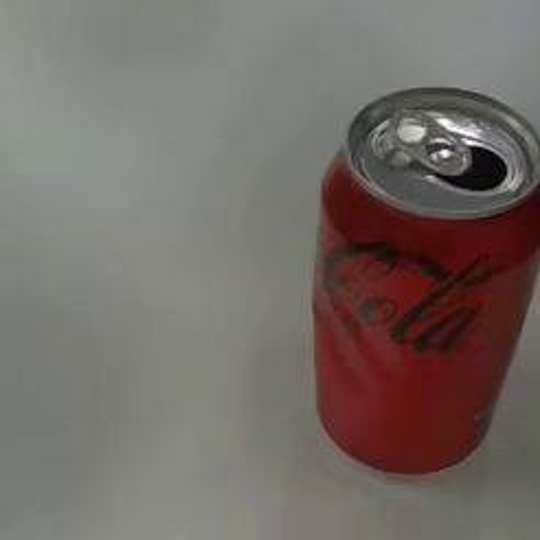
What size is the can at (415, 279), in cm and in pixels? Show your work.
Actual size ≈ 13.0 cm
Edge pixels: (362, 464), (470, 93)
Apparent size = √((470 - 362)² + (464 - 93)²) = 386 px
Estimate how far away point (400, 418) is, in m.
0.280
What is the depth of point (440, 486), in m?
0.310
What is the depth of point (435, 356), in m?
0.251
